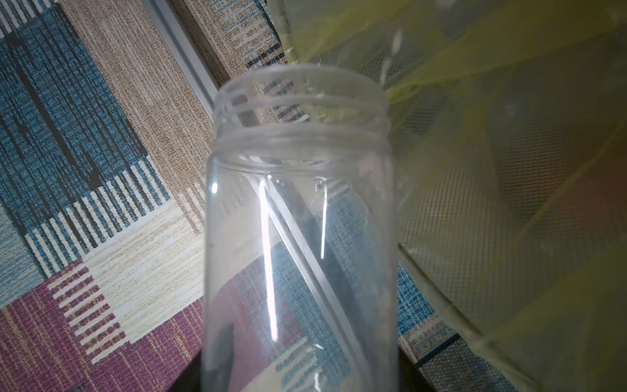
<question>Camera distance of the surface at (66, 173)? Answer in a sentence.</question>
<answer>In this image, the depth of the surface at (66, 173) is roughly 11.8 inches.</answer>
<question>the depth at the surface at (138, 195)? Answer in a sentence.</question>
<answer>The picture puts the surface at (138, 195) at a depth of 11.7 inches.</answer>
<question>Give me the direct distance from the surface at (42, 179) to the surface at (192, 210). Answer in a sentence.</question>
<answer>Taking depth into account, the surface at (42, 179) and the surface at (192, 210) are 8.4 inches apart.</answer>
